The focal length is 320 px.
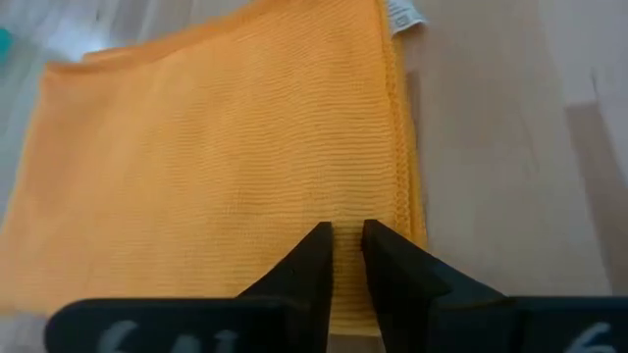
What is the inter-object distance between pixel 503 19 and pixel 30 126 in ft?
0.903

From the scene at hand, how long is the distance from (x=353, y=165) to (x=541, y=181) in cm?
6.0

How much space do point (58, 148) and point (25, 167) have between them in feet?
0.084

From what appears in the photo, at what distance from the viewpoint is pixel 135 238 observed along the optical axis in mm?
149

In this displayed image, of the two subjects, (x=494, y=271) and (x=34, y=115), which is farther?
(x=34, y=115)

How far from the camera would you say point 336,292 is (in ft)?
0.349

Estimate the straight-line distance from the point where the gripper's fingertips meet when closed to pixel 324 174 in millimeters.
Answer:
26

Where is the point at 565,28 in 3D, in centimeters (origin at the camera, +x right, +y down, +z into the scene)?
(8.6, -5.2, 10.9)

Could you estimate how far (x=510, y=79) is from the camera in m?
0.111

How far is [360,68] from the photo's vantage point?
132mm

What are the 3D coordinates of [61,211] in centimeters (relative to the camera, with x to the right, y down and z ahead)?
(-14.4, 1.8, 17.8)

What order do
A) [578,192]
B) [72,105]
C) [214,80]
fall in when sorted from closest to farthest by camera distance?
[578,192], [214,80], [72,105]

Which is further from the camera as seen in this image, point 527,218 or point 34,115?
point 34,115

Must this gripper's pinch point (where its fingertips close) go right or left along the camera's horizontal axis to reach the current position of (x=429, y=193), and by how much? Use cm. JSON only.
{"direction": "right", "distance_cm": 2.9}

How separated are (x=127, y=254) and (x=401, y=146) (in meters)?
0.133

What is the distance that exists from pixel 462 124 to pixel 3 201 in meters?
0.273

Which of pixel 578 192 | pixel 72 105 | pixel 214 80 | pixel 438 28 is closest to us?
pixel 578 192

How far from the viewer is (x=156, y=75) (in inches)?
7.21

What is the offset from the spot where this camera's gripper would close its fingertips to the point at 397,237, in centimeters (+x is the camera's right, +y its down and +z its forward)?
(1.3, -0.3, -2.0)

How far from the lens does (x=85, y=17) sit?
24.7 cm

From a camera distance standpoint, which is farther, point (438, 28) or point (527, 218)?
point (438, 28)

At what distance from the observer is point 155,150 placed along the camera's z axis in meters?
0.163

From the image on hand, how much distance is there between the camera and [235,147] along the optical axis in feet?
0.472

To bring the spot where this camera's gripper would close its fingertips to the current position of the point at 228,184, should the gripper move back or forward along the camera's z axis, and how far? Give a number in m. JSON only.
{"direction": "forward", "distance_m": 0.029}

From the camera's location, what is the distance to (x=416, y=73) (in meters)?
0.125

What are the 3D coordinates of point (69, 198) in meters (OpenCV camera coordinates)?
(-0.141, 0.011, 0.179)
